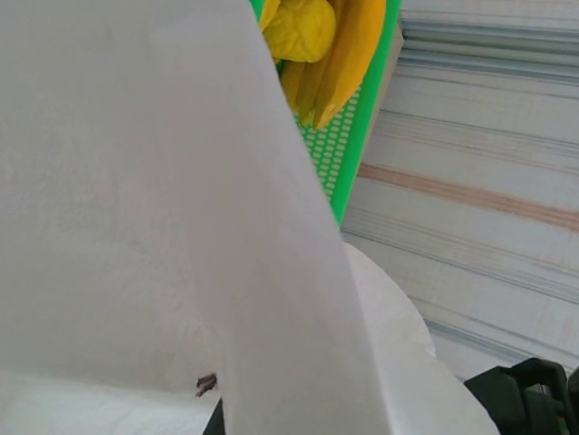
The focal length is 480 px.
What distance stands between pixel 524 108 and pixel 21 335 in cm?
85.4

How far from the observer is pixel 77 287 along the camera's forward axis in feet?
0.514

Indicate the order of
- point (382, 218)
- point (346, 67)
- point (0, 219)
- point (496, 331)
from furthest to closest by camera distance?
point (382, 218) → point (496, 331) → point (346, 67) → point (0, 219)

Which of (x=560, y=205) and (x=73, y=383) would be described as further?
(x=560, y=205)

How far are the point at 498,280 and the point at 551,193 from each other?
0.521ft

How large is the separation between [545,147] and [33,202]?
82.3cm

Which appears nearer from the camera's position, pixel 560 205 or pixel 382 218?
pixel 560 205

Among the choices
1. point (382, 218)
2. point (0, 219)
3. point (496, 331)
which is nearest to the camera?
point (0, 219)

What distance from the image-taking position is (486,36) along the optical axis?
0.840 meters

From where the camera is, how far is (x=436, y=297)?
2.690 feet

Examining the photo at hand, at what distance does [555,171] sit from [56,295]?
2.670 feet

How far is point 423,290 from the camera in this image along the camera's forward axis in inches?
32.70

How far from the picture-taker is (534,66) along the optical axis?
0.828 m

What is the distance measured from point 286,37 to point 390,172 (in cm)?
49.1

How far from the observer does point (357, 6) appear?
460 millimetres

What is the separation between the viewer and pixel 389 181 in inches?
34.96

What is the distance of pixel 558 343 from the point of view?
29.31 inches

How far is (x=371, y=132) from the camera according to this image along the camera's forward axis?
0.917 meters

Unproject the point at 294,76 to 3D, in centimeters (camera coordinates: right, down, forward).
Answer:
(0.5, -14.6, 49.9)

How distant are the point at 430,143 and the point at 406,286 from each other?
25.7cm

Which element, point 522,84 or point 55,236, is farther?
point 522,84

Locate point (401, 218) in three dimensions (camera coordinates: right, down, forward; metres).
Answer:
(0.197, 0.002, 0.867)

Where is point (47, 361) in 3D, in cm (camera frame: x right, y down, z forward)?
(-8.4, 5.0, 15.6)
